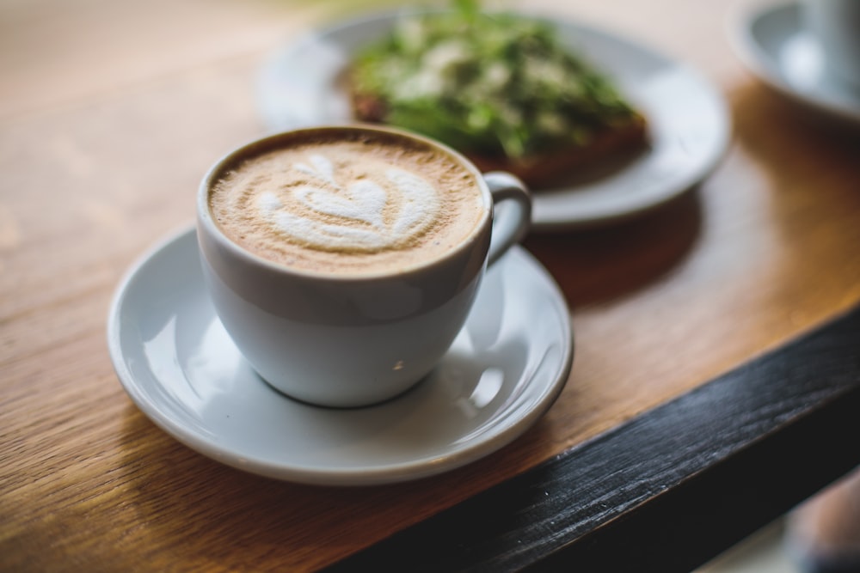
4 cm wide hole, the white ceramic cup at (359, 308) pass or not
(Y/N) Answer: N
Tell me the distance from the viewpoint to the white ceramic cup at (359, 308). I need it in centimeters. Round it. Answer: roughly 35 cm
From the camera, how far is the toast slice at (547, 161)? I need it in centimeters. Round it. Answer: roughly 55 cm
